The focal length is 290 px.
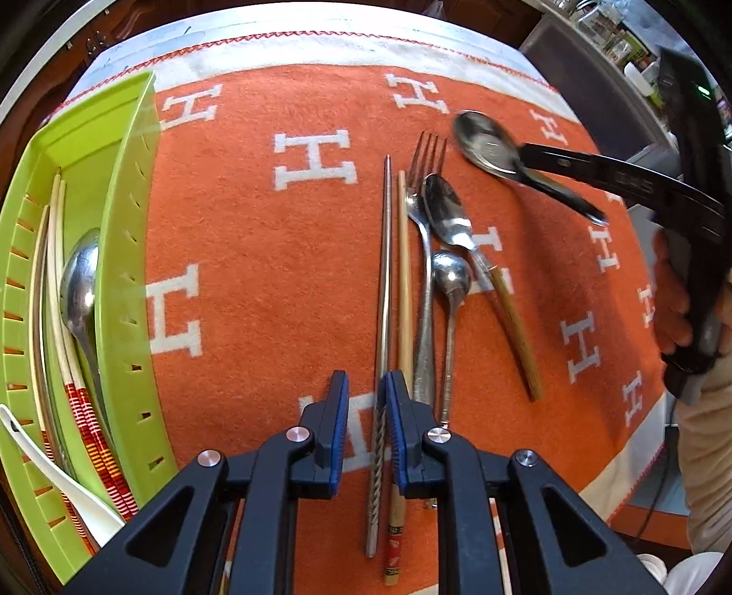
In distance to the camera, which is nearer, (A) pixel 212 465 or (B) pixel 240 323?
(A) pixel 212 465

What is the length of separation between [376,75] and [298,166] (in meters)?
0.122

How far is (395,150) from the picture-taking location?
0.167 meters

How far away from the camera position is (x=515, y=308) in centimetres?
15.0

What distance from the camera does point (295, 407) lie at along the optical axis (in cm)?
12.1

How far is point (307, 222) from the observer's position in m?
0.142

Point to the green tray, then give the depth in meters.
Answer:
(129,233), 0.098 meters

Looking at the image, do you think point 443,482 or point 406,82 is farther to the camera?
point 406,82

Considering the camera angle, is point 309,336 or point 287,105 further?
point 287,105

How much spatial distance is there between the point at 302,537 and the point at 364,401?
8.0 centimetres

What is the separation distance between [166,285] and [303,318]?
2.86 inches

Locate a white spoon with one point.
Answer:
(58, 478)

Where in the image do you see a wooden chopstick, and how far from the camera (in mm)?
[404,280], 143 mm

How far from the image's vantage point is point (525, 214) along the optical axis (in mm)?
182

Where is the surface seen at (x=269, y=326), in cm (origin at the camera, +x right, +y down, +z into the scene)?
(-4.4, 1.3, 12.7)

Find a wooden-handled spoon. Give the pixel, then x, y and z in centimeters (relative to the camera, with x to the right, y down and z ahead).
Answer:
(446,212), at (4.6, -4.9, 15.6)

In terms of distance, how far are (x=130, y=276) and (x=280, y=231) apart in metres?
0.078

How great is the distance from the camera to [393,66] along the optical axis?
0.194 m

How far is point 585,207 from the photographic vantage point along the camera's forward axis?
14.9 centimetres

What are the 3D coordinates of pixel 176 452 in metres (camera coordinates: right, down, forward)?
(-0.090, 0.073, 0.101)

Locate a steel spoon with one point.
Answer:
(80,280)

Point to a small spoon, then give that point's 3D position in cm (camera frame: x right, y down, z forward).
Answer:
(451, 271), at (4.5, -1.4, 14.9)

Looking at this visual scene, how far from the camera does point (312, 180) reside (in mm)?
148
